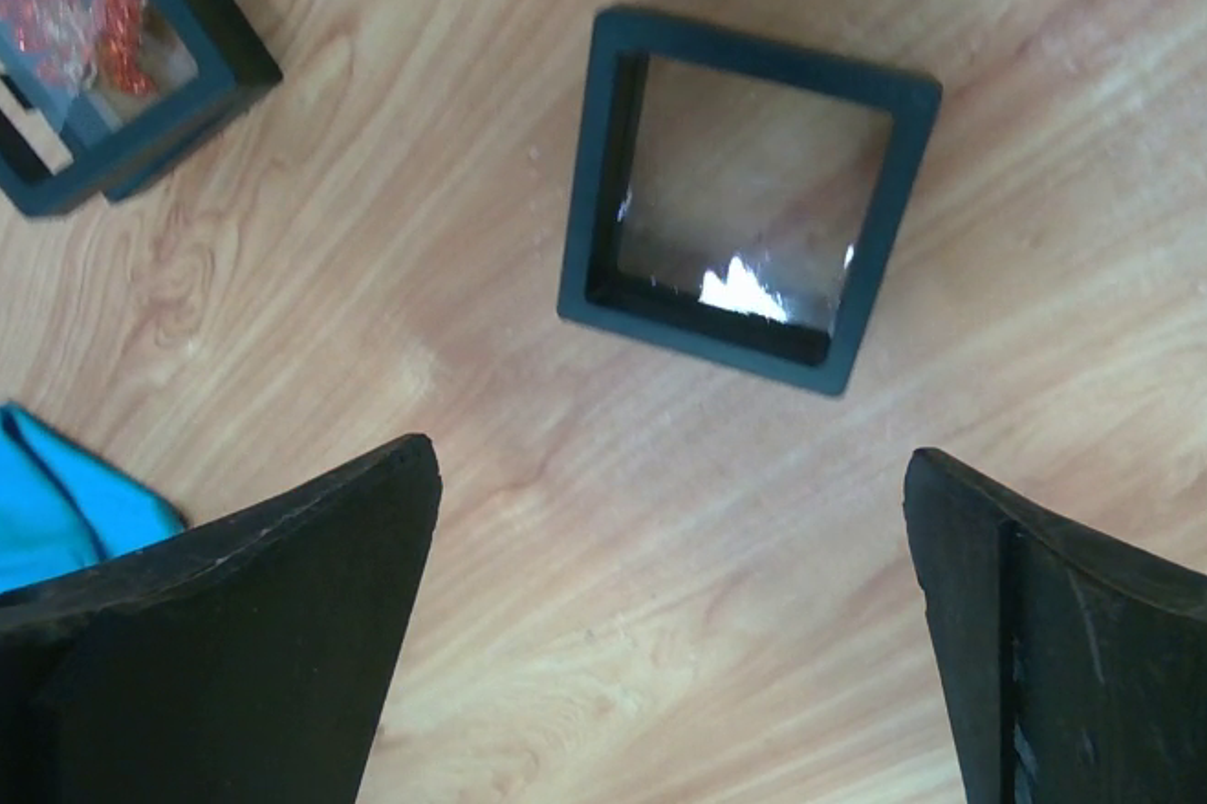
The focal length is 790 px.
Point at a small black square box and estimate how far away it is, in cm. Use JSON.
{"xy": [795, 350], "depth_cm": 18.0}
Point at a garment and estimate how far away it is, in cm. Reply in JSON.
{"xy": [41, 511], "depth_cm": 28.8}
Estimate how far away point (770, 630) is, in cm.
23.5
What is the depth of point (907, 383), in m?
0.191
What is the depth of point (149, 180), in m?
0.212
